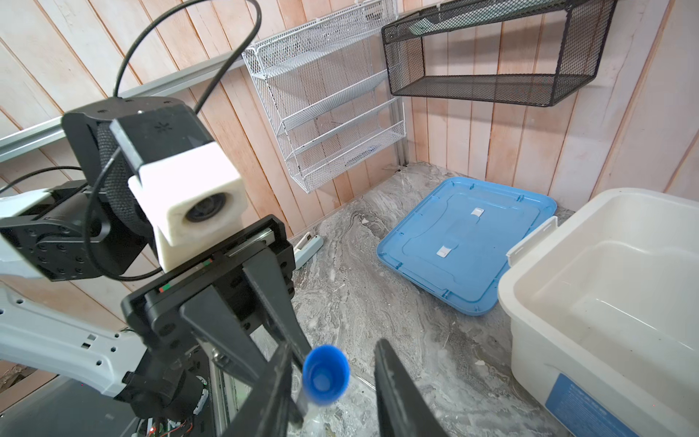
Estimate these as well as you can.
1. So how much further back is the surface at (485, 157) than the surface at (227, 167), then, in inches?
20.3 inches.
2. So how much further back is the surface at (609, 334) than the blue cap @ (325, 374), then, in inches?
9.9 inches.
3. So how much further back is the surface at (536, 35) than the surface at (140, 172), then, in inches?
13.7 inches.
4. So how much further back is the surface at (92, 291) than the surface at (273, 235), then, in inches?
15.7 inches.
